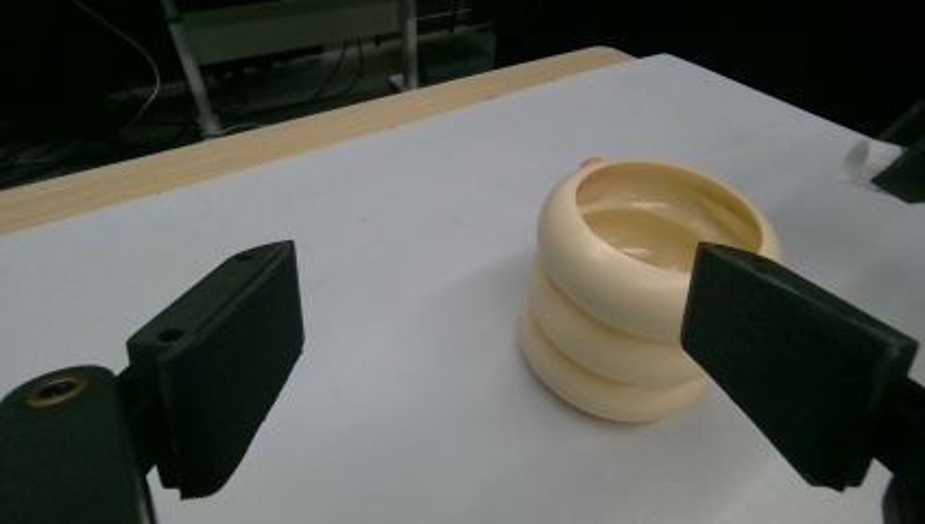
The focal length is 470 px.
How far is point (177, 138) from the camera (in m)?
1.549
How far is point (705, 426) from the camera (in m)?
0.238
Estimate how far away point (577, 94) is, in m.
0.504
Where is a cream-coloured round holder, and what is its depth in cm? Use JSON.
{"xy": [631, 212], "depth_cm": 25.1}
